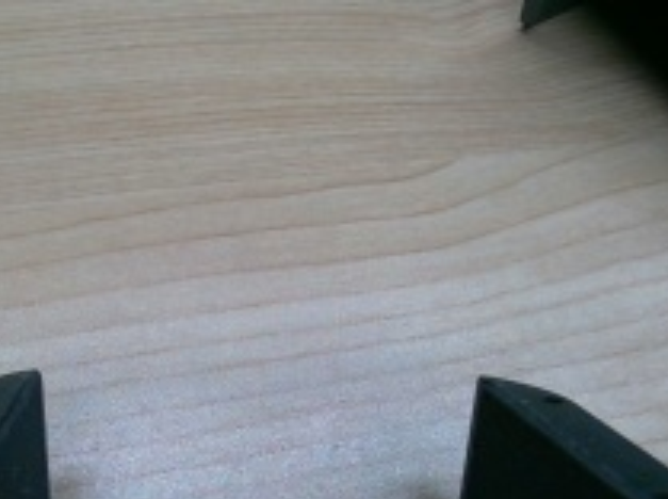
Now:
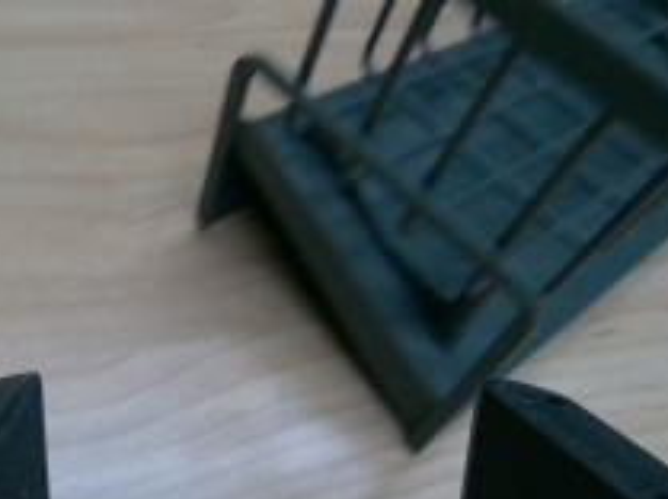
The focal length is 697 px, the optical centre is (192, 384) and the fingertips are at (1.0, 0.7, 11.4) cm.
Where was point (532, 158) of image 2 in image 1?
out of view
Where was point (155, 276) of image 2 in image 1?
[471, 80]
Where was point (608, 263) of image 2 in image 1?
out of view
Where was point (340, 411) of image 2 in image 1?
out of view
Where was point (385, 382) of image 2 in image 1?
out of view
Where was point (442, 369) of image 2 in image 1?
out of view
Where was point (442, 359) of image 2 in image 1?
out of view
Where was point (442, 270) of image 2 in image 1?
out of view
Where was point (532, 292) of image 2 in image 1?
out of view
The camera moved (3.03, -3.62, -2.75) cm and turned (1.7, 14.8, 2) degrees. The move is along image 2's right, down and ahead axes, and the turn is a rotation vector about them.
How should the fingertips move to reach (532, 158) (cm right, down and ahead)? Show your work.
Match in image 1: out of view, so can't triangulate
Estimated depth ≈ 20.5 cm
Right of the camera = (x - centre x) * depth / focal length = (532 - 192) * 20.5 / 697 = 10.0 cm
Down from the camera = (y - centre y) * depth / focal length = (158 - 384) * 20.5 / 697 = -6.6 cm
From the fingertips = (right, down, depth) - fingertips = (10.0, -6.6, 20.5) - (1.0, 0.7, 11.4) = (9.0, -7.3, 9.1) cm
If I closed now, would that point be between the fingertips? no
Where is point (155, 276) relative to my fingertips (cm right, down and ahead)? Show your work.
Match in image 1: (471, 80)
Lens distortion: small
With the camera's turn undone = (471, 80) rotated by (-1.7, -14.8, -2) degrees = (266, 117)
Disparity in y = 117 - 276 = -159 px
Pixels from centre = 117 - 384 = -267 px
Depth = (focal length * move down - pixels from centre * move ahead) / disparity = (697 * (-3.62) - (-267) * (-2.75)) / (-159) = (-2523.14 - 734.25) / (-159) = -3257.39 / (-159) = 20.5 cm
Right of the camera = (x - centre x) * depth / focal length = (155 - 192) * 20.5 / 697 = -1.1 cm
Down from the camera = (y - centre y) * depth / focal length = (276 - 384) * 20.5 / 697 = -3.2 cm
From the fingertips = (right, down, depth) - fingertips = (-1.1, -3.2, 20.5) - (1.0, 0.7, 11.4) = (-2.1, -3.9, 9.1) cm
If I closed now, would that point be between the fingertips? no
